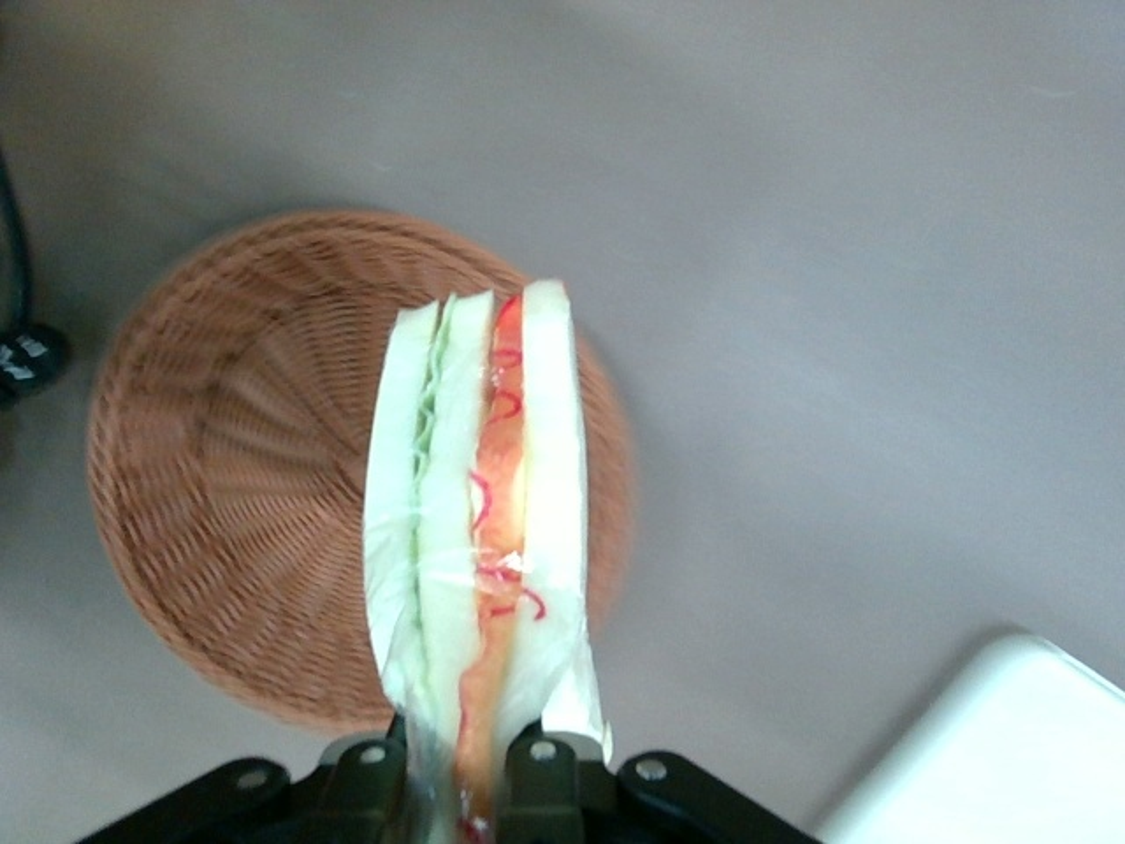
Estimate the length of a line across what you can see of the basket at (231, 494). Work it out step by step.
True size ≈ 27.2 cm
Edge pixels: (204, 675), (349, 212)
Size in the image = √((349 - 204)² + (675 - 212)²) = 485 px
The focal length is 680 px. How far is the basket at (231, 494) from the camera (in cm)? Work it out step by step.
Depth = focal length · true size / size in the image = 680 · 27.2 / 485 = 38.1 cm
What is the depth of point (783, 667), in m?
0.443
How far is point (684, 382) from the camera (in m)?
0.407
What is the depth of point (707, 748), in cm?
45.7
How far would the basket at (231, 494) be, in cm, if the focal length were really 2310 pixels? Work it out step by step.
Depth = focal length · true size / size in the image = 2310 · 27.2 / 485 = 129.6 cm
